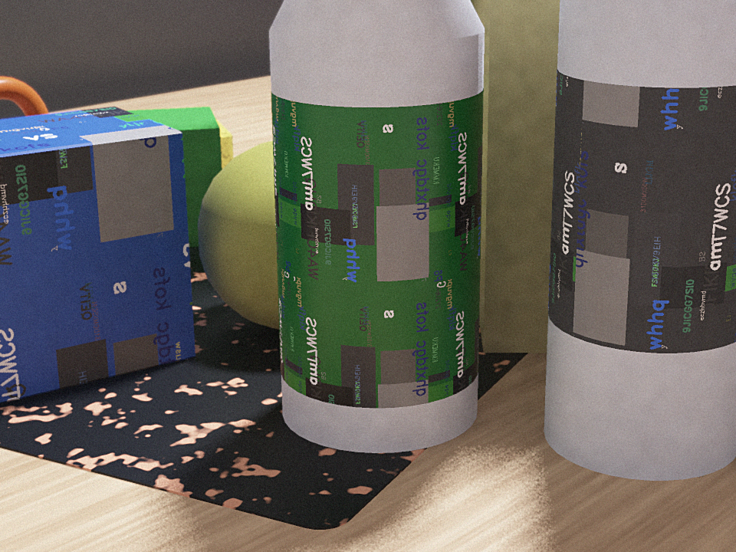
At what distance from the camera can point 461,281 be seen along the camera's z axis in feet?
1.226

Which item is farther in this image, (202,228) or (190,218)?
(190,218)

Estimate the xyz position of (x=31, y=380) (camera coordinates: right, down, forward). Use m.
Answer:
(-0.114, 0.036, 0.421)

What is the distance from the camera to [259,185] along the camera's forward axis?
445 mm

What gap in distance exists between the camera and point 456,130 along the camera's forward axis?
357 millimetres

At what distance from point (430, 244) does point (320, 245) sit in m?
0.032

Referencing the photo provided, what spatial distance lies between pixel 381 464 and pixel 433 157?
93 millimetres

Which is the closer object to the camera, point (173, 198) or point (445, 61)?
point (445, 61)

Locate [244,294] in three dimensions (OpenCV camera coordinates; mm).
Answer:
(-45, 7, 452)

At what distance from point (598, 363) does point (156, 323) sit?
0.165 m

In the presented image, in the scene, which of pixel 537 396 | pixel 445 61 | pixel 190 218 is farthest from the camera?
pixel 190 218

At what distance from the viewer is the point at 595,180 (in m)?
0.343

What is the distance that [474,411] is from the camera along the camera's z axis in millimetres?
398

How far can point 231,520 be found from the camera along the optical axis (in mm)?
342

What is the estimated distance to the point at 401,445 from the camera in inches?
14.91

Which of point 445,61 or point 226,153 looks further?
point 226,153

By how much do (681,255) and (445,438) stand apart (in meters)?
0.095

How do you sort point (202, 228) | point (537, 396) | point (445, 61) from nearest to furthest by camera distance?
point (445, 61)
point (537, 396)
point (202, 228)

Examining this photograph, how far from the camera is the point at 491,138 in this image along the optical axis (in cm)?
43.1

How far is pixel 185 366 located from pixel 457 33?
16.7 centimetres

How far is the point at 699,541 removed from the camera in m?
0.329

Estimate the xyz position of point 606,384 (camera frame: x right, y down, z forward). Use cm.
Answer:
(6.9, 3.1, 35.7)

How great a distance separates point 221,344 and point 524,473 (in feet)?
0.479
